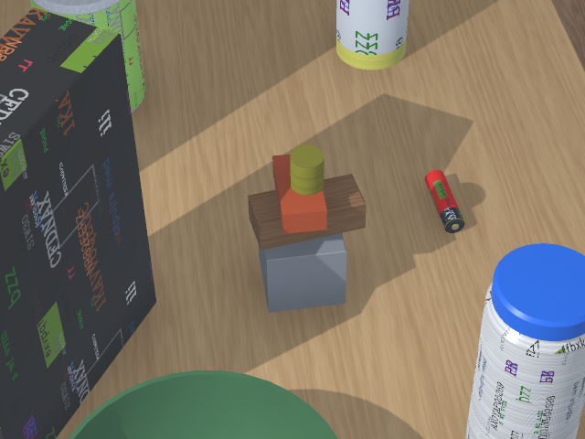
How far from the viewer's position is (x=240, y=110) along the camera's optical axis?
0.985m

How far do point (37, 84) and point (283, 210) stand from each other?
0.183 metres

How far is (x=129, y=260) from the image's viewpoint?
0.792 m

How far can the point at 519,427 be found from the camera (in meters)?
0.702

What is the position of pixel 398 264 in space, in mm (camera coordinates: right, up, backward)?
(72, -30, -872)

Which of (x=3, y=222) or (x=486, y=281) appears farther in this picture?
(x=486, y=281)

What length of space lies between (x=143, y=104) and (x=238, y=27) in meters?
0.118

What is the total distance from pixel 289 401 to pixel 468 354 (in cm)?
14.9

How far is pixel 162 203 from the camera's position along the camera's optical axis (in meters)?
0.916

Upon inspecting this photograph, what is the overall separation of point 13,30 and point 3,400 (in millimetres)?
199

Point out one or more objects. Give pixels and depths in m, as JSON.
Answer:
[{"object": "block", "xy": [296, 204], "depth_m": 0.786}, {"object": "cylinder", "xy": [307, 169], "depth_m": 0.775}]

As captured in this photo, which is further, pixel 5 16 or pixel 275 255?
pixel 5 16

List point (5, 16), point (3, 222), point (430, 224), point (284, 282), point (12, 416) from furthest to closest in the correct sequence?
1. point (5, 16)
2. point (430, 224)
3. point (284, 282)
4. point (12, 416)
5. point (3, 222)

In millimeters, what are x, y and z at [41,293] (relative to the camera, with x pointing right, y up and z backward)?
(-136, -40, -703)

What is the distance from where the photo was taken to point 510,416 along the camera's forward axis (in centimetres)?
69.9

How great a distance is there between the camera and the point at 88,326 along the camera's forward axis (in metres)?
0.769

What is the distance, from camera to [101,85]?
0.692 metres

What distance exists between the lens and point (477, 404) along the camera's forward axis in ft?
2.365
